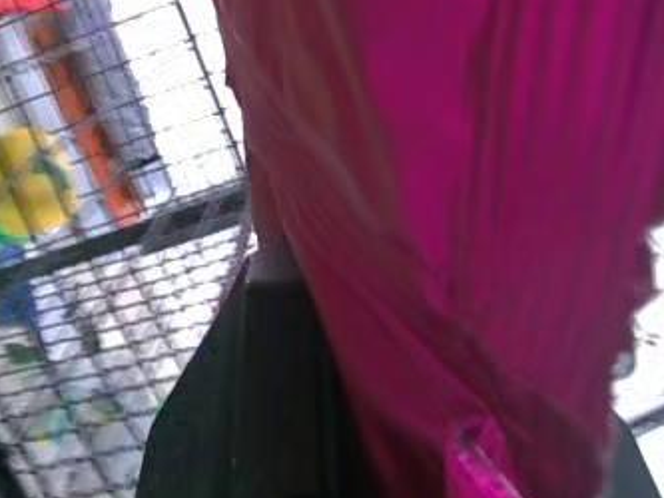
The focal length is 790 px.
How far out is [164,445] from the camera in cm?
6.8

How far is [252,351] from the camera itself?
0.068m

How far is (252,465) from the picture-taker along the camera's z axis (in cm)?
6.2

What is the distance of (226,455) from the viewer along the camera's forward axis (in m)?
0.063

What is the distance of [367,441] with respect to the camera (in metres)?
0.068

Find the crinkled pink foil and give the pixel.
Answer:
[483, 122]

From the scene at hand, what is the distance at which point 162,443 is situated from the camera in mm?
68

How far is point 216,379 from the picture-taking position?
68 mm

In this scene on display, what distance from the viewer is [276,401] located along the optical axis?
65 mm
